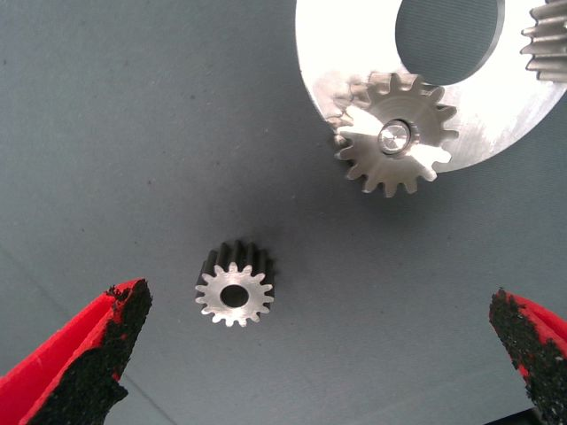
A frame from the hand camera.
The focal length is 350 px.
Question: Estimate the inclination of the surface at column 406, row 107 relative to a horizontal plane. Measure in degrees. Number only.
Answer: 4

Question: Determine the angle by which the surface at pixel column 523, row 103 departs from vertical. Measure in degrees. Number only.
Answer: 80

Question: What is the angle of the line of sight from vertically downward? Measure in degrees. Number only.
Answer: 23

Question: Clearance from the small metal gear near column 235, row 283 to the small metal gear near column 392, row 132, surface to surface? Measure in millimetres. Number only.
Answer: 66

